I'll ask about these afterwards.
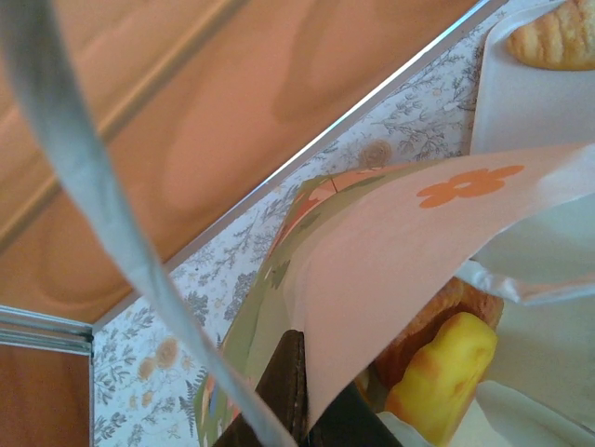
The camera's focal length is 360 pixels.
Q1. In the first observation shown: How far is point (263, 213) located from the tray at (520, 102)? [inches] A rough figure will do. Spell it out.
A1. twelve inches

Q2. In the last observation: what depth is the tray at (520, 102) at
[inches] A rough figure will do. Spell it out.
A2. thirteen inches

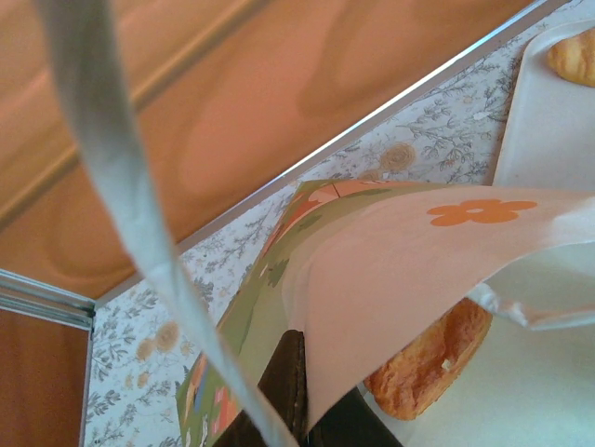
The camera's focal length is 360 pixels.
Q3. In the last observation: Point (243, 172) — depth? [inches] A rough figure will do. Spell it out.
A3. twenty inches

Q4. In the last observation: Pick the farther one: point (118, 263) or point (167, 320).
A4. point (118, 263)

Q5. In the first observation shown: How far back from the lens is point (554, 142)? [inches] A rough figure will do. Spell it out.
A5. twelve inches

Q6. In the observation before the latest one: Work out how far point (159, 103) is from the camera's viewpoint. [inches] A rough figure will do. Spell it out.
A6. sixteen inches

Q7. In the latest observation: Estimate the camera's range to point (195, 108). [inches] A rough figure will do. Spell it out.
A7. sixteen inches

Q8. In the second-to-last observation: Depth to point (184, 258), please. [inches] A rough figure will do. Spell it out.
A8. twenty-one inches

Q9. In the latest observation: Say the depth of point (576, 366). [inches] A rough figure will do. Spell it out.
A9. ten inches

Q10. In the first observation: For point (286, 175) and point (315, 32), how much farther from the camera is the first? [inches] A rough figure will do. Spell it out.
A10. three inches

